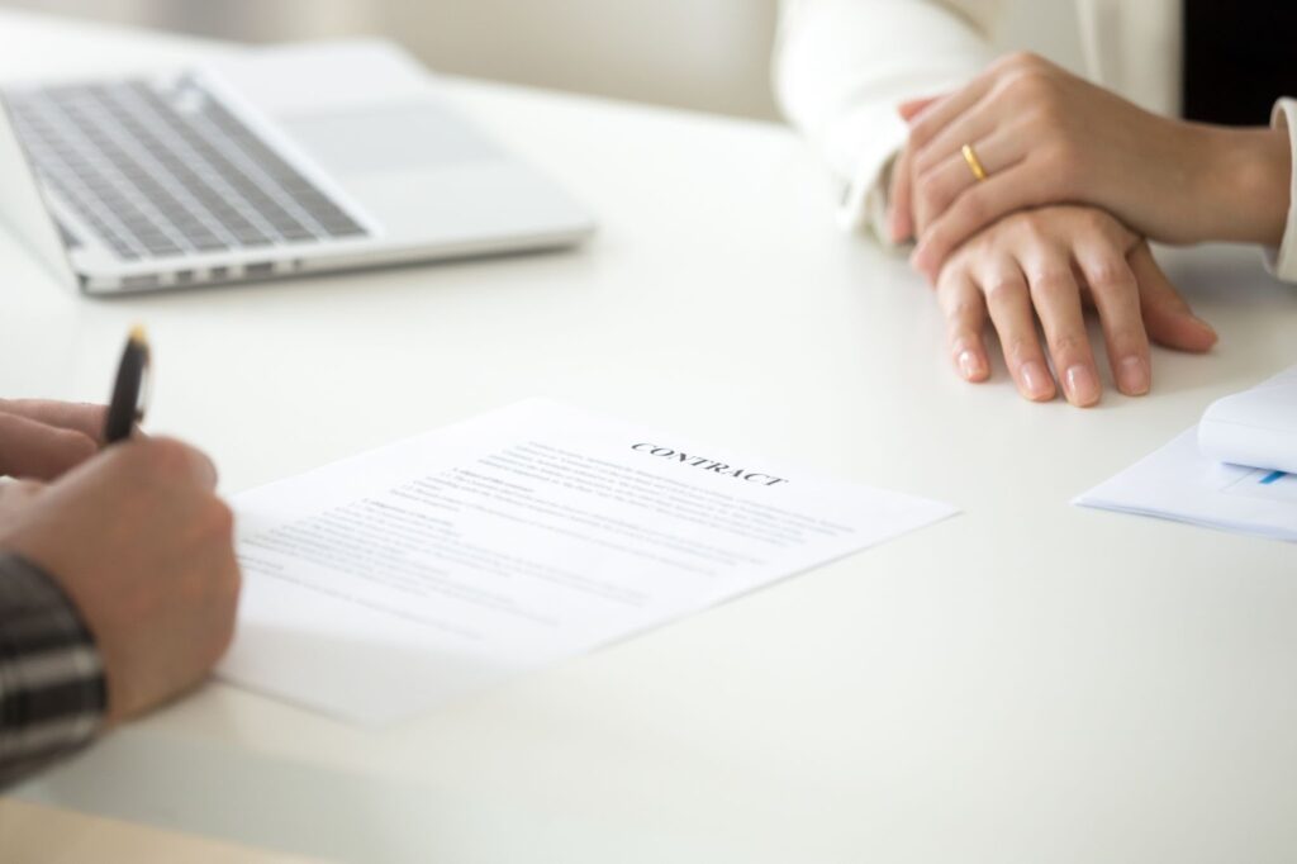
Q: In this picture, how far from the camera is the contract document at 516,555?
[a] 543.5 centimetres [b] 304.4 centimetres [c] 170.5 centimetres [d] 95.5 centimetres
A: d
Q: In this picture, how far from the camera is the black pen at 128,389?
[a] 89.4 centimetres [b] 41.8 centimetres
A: a
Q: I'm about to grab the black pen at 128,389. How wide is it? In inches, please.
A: 0.5 inches
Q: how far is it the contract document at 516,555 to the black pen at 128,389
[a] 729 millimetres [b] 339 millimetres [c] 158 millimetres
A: c
